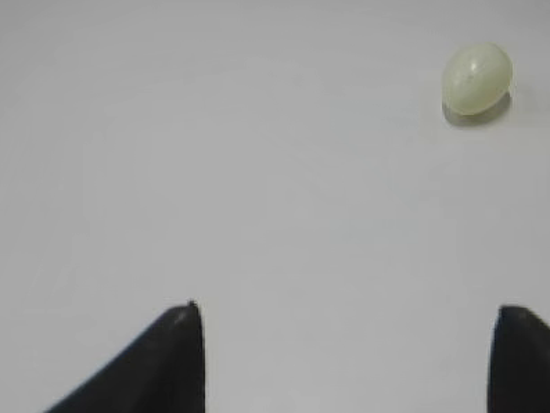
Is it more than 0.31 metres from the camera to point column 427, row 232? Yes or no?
yes
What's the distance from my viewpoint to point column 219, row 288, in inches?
15.4 inches
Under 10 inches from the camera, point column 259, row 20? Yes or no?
no
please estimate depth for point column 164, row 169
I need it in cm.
45.8 centimetres
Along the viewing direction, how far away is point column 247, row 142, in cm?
46.7 centimetres
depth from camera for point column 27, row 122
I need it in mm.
504 millimetres
